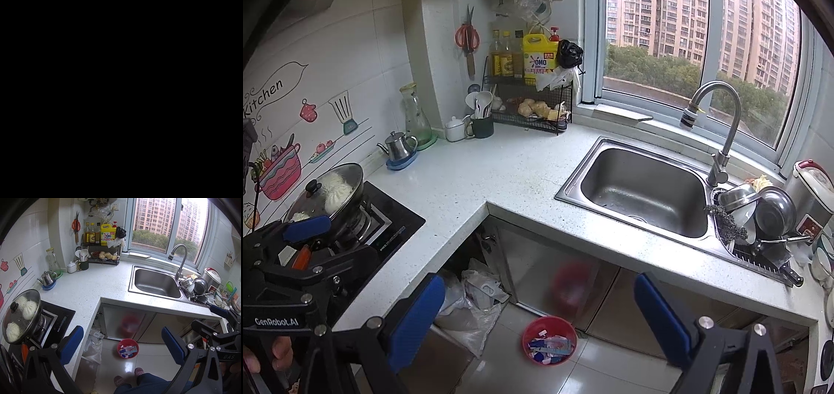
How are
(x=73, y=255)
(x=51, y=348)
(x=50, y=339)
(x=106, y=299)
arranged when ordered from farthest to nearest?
(x=73, y=255)
(x=106, y=299)
(x=50, y=339)
(x=51, y=348)

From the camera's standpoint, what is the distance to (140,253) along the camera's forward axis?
872 mm

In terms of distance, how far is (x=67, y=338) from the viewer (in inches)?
3.02

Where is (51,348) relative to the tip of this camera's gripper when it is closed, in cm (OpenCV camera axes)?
(-6.5, 1.1, -7.2)

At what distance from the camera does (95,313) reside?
0.466 m

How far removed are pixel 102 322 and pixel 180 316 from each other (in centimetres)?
62.1

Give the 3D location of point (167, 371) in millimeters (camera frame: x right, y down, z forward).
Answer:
(564, 885, 762)

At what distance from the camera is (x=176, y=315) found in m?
0.534

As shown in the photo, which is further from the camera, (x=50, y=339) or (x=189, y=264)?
(x=189, y=264)

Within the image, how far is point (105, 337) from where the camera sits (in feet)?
3.245

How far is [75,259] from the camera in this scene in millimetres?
749

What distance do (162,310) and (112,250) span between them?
0.665 metres

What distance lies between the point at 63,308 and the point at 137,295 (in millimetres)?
426

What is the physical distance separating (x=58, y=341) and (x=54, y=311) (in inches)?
7.04

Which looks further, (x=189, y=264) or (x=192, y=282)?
(x=189, y=264)

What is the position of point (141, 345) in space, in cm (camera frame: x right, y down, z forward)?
(24.3, 57.4, 101.2)

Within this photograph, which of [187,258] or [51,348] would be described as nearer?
[51,348]

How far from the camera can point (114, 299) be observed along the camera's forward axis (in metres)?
0.508

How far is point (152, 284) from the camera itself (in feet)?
2.921

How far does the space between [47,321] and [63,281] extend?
0.354 m

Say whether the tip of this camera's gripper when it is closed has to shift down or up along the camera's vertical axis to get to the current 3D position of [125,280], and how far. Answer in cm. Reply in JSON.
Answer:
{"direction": "up", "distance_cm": 16.8}

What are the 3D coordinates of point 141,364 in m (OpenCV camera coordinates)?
(0.225, 0.745, 0.849)

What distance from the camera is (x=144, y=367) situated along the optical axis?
81.4cm

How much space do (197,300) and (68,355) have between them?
3.168 feet

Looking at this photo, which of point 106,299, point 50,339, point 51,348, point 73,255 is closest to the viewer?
point 51,348

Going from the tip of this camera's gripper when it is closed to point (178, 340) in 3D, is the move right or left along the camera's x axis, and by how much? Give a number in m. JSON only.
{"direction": "right", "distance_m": 0.057}

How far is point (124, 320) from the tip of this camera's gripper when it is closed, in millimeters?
559
